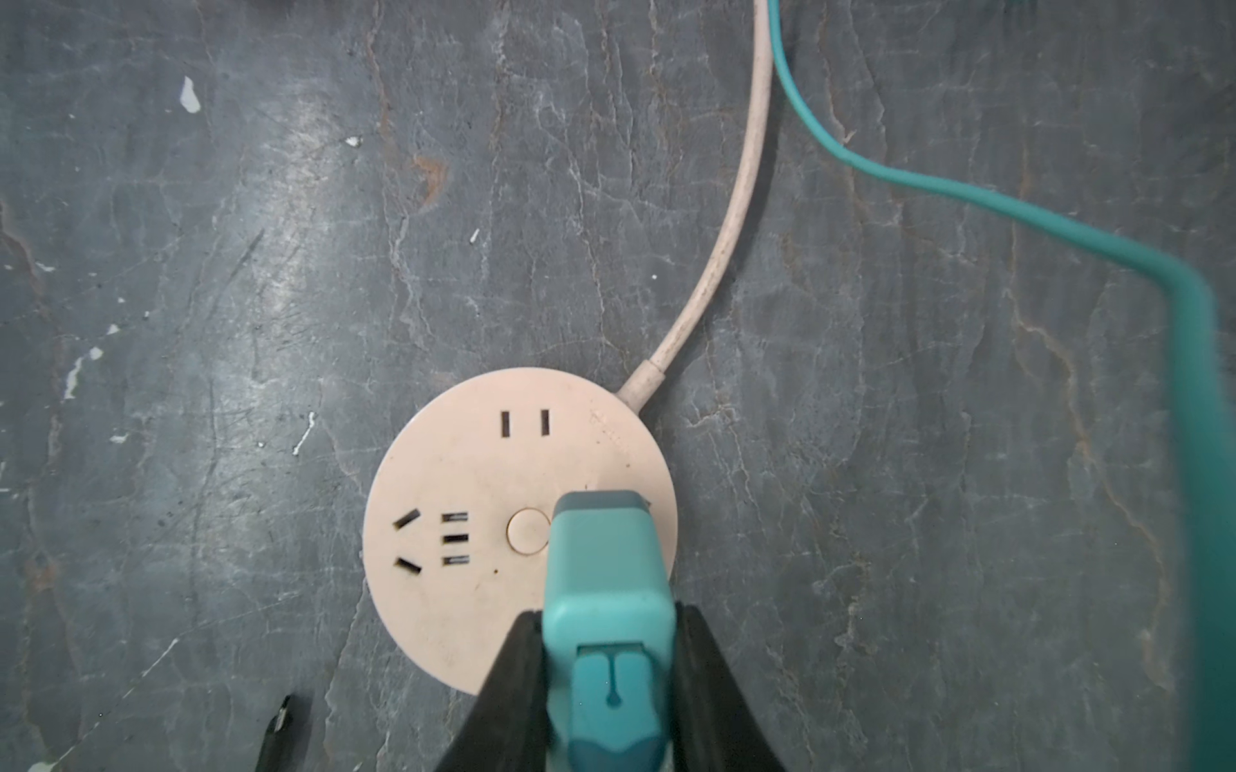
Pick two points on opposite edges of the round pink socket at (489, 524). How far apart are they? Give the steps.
Physical span ≈ 9.8 cm
Opposite edges: (372, 596), (647, 429)
Apparent span = sqrt((647 - 372)^2 + (596 - 429)^2) = 322 px
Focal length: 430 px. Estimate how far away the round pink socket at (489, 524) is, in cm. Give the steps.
Depth = focal length * physical span / apparent span = 430 * 9.8 / 322 = 13.1 cm
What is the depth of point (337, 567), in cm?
15.7
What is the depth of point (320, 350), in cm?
15.7
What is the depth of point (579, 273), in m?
0.171
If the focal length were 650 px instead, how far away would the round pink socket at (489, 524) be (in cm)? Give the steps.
Depth = focal length * physical span / apparent span = 650 * 9.8 / 322 = 19.8 cm
